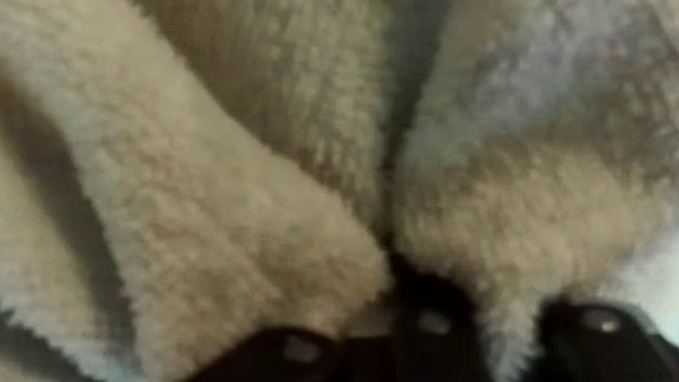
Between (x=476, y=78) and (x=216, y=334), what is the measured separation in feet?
0.155

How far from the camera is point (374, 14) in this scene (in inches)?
4.80

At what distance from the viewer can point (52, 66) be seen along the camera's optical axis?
11.4 centimetres

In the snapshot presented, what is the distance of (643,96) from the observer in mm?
116

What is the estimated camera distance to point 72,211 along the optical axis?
0.124 meters

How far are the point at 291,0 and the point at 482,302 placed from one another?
0.153 ft

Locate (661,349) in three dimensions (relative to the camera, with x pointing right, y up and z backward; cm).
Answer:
(4.1, -2.0, -12.4)

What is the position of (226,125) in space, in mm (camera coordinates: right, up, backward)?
(-15, 9, -123)

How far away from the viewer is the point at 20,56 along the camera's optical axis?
4.51 inches

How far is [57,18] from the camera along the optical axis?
113mm

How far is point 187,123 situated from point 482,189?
3.9 centimetres

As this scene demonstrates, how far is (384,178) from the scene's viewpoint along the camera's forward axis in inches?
5.15

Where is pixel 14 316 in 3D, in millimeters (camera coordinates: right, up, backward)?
(-42, -16, -123)

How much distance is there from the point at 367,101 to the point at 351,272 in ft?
0.076

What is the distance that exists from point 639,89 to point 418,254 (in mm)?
35

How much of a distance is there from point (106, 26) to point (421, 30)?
40 mm

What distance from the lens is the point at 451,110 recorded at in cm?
12.2

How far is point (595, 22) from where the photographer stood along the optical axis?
112mm
